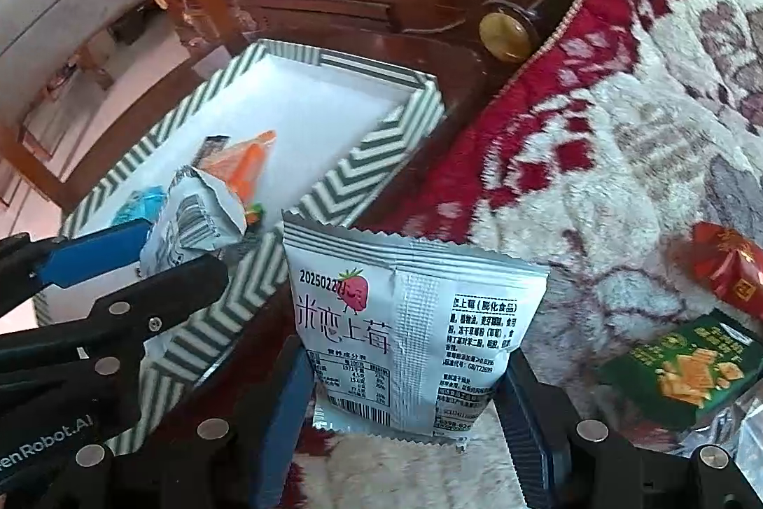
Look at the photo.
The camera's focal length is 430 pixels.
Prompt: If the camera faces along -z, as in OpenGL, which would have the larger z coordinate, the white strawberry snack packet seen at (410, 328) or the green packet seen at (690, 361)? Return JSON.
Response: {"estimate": "the white strawberry snack packet"}

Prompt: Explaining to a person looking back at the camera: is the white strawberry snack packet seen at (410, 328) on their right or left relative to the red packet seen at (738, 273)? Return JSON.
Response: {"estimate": "right"}

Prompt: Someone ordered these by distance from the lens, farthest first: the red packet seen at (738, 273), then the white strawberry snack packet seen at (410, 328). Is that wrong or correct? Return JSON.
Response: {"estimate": "correct"}

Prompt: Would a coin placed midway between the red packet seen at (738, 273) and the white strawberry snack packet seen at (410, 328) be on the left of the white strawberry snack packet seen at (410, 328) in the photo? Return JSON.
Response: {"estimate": "no"}

